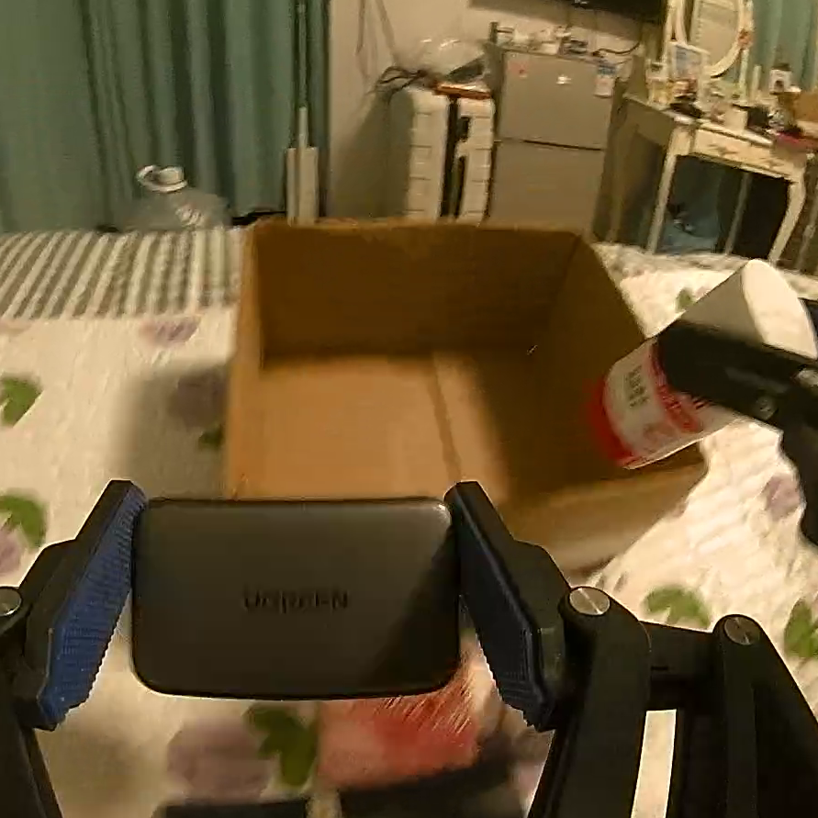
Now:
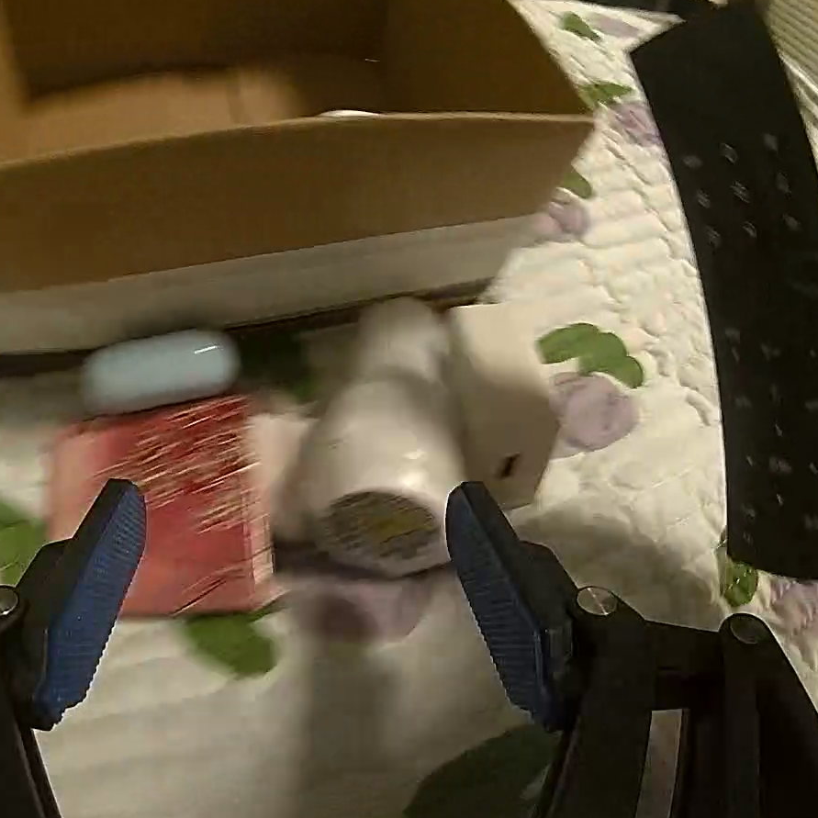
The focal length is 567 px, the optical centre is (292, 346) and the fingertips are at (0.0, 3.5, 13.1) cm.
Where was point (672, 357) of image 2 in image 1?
[735, 602]
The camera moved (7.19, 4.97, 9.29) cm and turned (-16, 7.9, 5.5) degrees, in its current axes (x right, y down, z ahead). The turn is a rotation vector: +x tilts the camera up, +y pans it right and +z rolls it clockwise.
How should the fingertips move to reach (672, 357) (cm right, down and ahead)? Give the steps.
In image 1: (735, 602)
Lens distortion: too large to triangulate
Depth ≈ 20.3 cm
Right of the camera ≈ 16.3 cm
Down from the camera ≈ 0.5 cm
From the fingertips = (right, down, depth) - fingertips = (16.3, 0.5, 20.3) - (0.0, 3.5, 13.1) = (16.3, -3.0, 7.2) cm
Between the fingers? no
